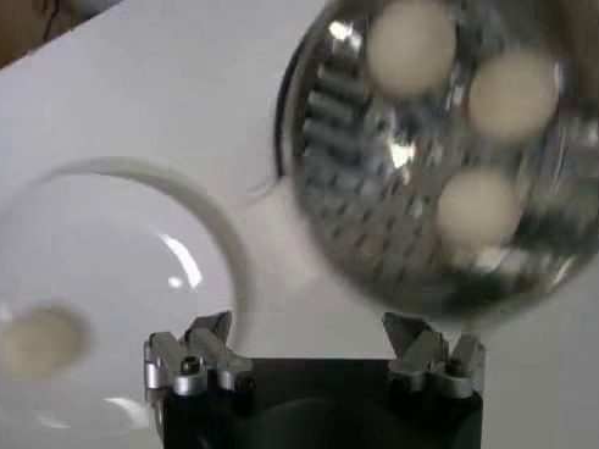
(1) What's the camera's distance to the point at <332, 60>? Use a full sentence.
Solution: The z-distance from the camera to the point at <332, 60> is 34.5 cm.
(2) Estimate how far from the lens the point at <242, 381> is. Use a full sentence.
Solution: The point at <242, 381> is at a depth of 14.6 cm.
(3) What distance separates the point at <530, 153> from the camera? Use a full sentence.
Solution: Relative to the camera, the point at <530, 153> sits at a depth of 38.9 cm.
(4) I need to know: is the point at <292, 258> nearer the camera than the point at <484, 267> is? Write 1 for yes and 0 for no.
Solution: 0
(5) Estimate the distance between the camera and the point at <487, 144>. Use a full sentence.
Solution: In this image, the depth of the point at <487, 144> is roughly 38.2 cm.
(6) How far is the point at <253, 40> from where the picture was taken? Use a full sentence.
Solution: Seen from the camera, the point at <253, 40> lies at a depth of 46.9 cm.
(7) Could you work out the distance between the point at <253, 40> and the point at <332, 60>? Use a full sentence.
Solution: The point at <253, 40> and the point at <332, 60> sit about 16.7 cm from each other.
